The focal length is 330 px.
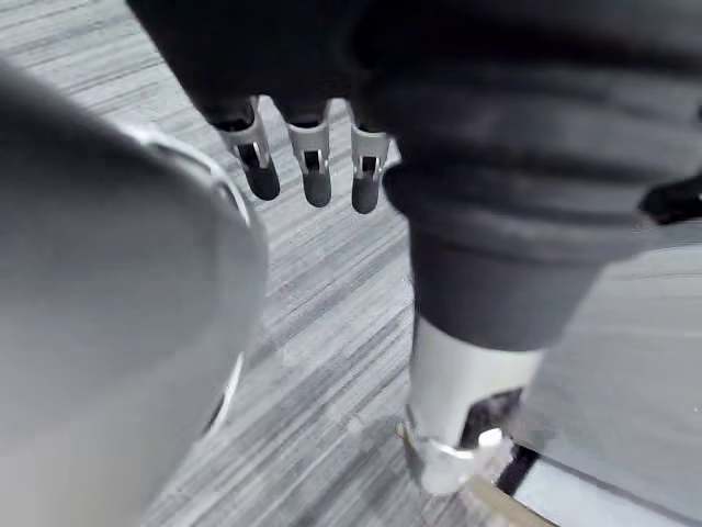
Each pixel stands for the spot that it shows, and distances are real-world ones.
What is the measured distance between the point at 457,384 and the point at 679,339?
48.0 centimetres

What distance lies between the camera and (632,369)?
462 mm

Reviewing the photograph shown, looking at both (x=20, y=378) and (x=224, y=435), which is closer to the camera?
(x=20, y=378)

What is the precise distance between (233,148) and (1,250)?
0.287 ft

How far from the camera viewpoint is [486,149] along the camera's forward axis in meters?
0.039

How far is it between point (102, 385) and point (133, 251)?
58 millimetres

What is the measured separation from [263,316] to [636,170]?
587 mm

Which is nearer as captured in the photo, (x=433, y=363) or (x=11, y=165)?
(x=433, y=363)

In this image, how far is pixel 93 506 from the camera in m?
0.139

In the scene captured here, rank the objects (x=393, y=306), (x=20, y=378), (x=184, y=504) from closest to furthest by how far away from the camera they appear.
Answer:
(x=20, y=378), (x=184, y=504), (x=393, y=306)

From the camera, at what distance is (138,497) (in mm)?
165

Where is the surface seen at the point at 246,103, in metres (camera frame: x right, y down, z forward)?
(-0.033, -0.050, 0.096)

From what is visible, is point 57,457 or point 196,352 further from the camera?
point 196,352

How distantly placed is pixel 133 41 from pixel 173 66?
2.137 feet

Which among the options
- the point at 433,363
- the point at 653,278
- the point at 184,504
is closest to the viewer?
the point at 433,363

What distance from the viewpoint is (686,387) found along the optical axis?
16.25 inches

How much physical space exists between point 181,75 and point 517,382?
101 mm

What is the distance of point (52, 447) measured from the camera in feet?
0.399

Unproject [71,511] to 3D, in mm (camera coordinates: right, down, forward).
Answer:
(-115, 95, 131)

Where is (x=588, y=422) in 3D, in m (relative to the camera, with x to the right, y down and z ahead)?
(0.427, 0.274, 0.612)

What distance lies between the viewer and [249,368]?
0.564 meters

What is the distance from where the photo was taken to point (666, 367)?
0.419 metres

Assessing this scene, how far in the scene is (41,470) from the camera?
0.391ft
